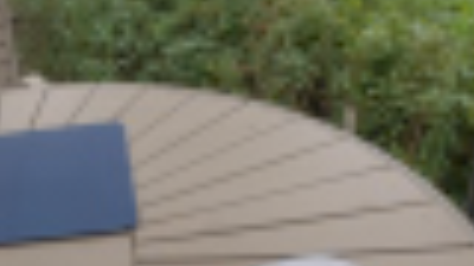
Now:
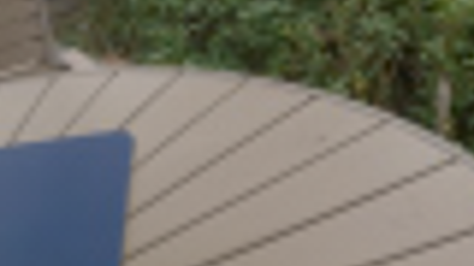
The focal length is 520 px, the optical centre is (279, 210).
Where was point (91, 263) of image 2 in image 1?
[115, 190]
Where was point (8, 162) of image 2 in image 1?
[33, 139]
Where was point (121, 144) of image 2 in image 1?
[116, 129]
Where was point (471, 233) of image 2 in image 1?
[354, 176]
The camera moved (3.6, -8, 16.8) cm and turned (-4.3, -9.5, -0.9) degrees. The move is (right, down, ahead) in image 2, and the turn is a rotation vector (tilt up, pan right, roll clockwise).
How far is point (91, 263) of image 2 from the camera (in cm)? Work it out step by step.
Match in image 1: (115, 190)
Lens distortion: too large to triangulate
Estimated depth ≈ 27.1 cm
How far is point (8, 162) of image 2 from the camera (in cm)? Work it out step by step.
Match in image 1: (33, 139)
Lens distortion: too large to triangulate
Estimated depth ≈ 35.8 cm
